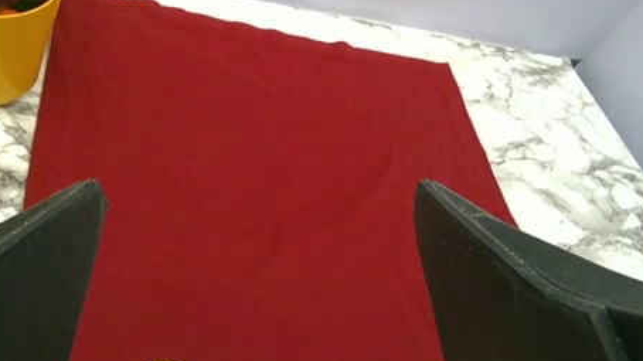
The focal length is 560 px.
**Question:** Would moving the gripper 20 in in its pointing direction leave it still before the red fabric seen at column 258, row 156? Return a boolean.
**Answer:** false

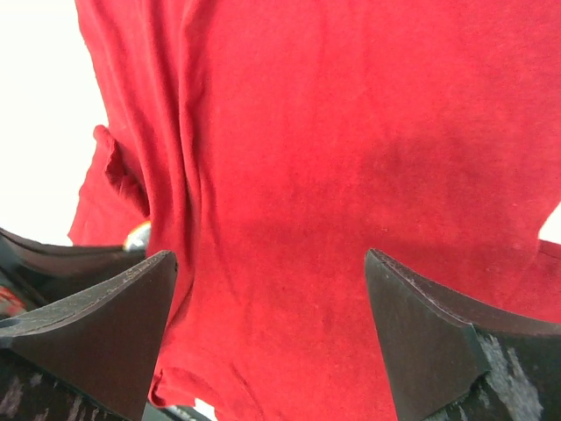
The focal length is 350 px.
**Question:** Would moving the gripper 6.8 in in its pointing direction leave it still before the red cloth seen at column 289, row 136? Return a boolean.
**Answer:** false

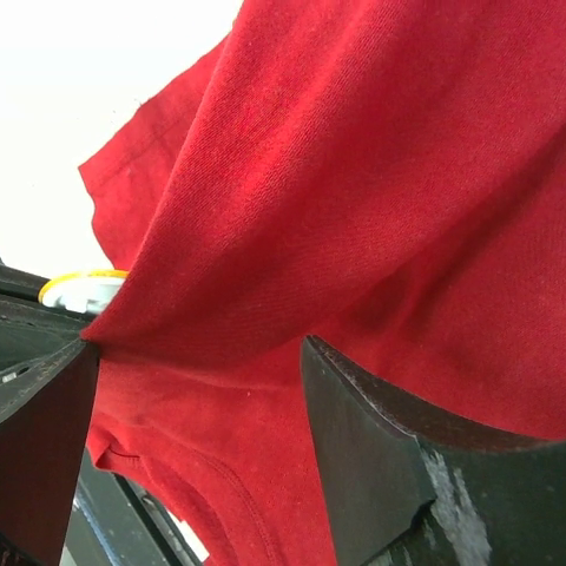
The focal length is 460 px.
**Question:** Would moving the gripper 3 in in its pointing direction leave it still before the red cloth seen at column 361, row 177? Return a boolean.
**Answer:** false

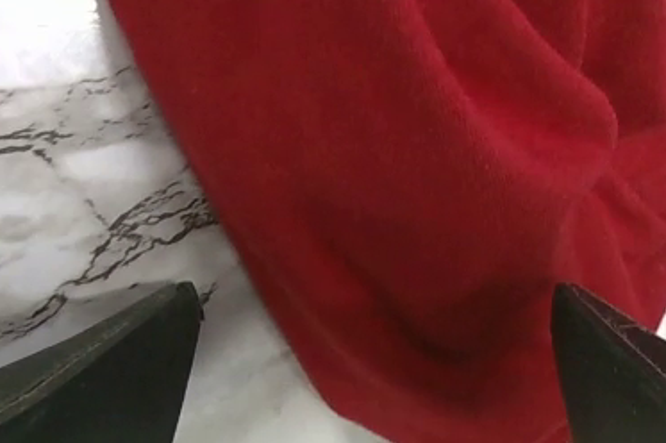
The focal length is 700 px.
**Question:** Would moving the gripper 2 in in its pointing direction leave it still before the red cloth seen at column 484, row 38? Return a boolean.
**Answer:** false

